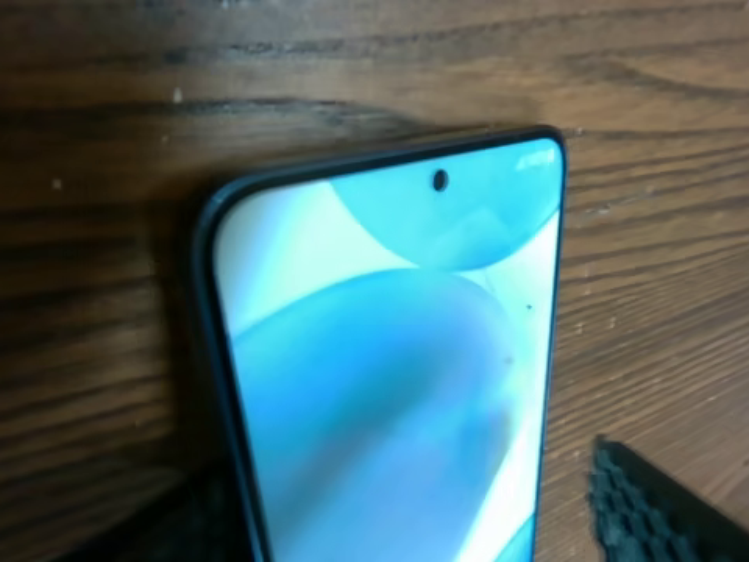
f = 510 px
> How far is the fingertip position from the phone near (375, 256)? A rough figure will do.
4 centimeters.
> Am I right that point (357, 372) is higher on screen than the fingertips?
Yes.
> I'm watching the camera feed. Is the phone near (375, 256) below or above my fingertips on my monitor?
Above.
